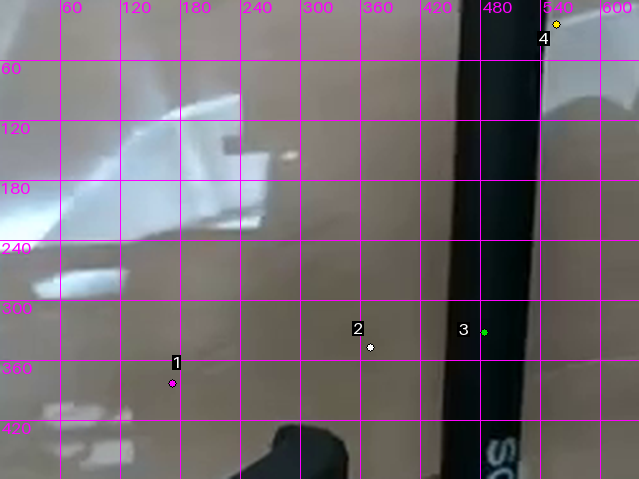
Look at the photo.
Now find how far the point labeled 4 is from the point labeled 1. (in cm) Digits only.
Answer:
6.6
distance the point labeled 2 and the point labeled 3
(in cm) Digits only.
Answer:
1.7
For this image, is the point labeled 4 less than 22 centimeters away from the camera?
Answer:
Yes.
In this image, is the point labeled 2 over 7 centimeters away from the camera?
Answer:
Yes.
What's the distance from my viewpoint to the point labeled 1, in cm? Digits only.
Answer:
11.0
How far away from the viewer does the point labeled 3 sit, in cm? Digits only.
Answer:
9.4
